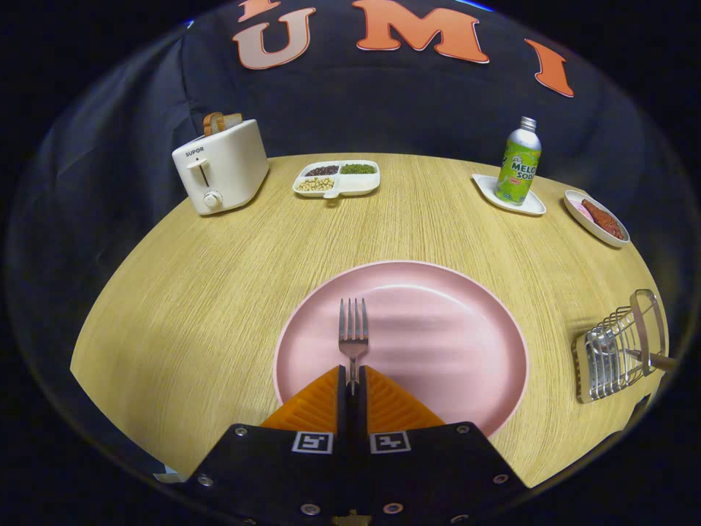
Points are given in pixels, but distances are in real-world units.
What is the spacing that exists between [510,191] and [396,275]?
0.308 metres

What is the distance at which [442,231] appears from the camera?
31.0cm

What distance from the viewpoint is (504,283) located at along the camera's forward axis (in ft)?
0.772

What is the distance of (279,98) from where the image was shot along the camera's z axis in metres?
0.529

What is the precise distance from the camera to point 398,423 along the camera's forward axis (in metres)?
0.077

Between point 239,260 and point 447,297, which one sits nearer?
point 447,297

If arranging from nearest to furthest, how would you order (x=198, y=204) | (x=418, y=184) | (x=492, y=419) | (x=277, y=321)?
(x=492, y=419), (x=277, y=321), (x=198, y=204), (x=418, y=184)

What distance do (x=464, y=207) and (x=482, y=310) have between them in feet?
0.770

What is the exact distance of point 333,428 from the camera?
7.5 centimetres

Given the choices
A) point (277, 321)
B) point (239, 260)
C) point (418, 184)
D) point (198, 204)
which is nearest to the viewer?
point (277, 321)

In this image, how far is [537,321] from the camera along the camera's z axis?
191mm

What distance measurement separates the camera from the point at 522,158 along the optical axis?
28.0 cm

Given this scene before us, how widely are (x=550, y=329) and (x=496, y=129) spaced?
606 mm

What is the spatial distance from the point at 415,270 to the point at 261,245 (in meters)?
0.202

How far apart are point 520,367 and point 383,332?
0.416 feet

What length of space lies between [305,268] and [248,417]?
0.620 ft

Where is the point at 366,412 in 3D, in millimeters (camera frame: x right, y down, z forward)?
(7, 76, 87)

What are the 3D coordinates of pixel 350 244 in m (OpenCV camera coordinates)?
(0.000, -0.027, 0.298)

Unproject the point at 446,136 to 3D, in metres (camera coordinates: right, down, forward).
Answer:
(0.259, -0.401, 0.530)

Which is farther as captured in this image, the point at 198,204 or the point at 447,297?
the point at 198,204

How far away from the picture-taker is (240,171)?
342mm

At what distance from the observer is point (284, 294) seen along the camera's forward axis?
24.1cm
